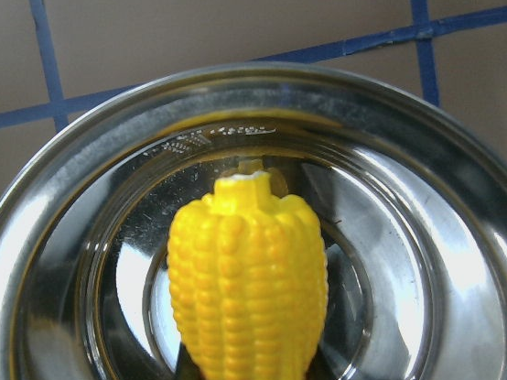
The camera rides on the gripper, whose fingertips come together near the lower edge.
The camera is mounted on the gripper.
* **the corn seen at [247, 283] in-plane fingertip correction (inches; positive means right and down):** -0.1, -1.6
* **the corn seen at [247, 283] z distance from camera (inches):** 4.9
